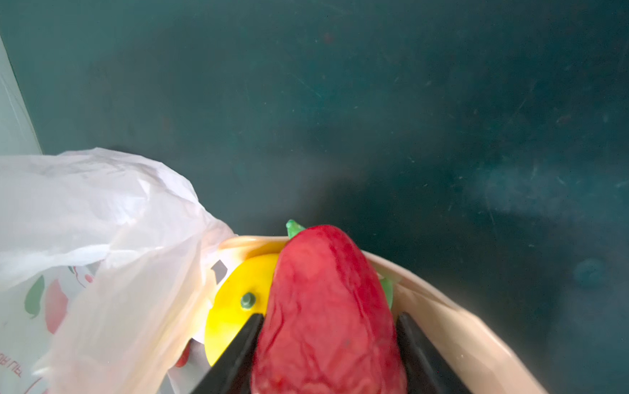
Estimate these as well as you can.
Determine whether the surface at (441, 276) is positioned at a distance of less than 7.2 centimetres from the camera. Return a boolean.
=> False
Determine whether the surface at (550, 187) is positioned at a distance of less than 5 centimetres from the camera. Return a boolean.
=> False
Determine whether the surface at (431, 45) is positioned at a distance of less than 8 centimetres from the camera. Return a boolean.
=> False
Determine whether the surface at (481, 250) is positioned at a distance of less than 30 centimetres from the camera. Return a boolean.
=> True
